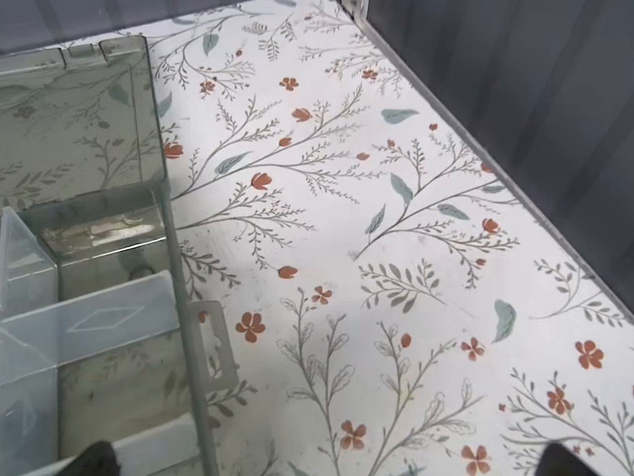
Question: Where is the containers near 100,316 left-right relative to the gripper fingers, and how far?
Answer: Close to 108 mm to the left.

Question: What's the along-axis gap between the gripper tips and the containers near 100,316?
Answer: 103 mm more.

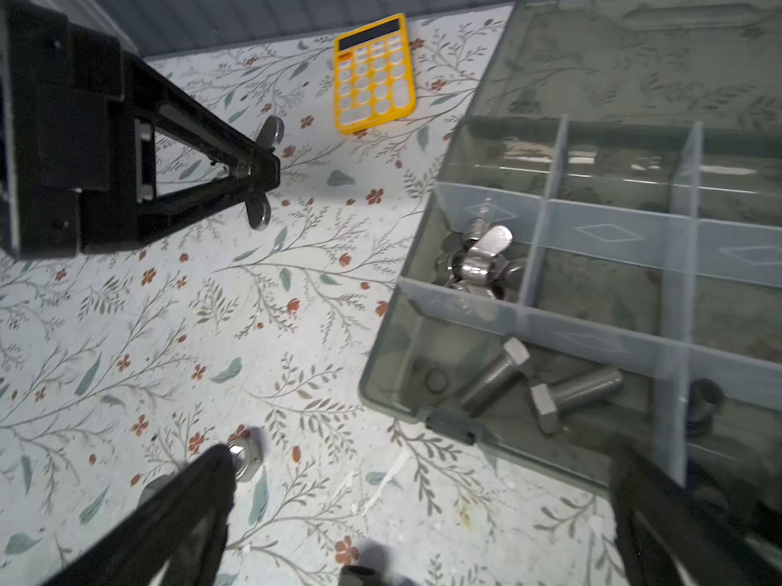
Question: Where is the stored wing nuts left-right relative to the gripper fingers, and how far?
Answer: Close to 35 mm to the right.

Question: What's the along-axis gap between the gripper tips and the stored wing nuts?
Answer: 137 mm more.

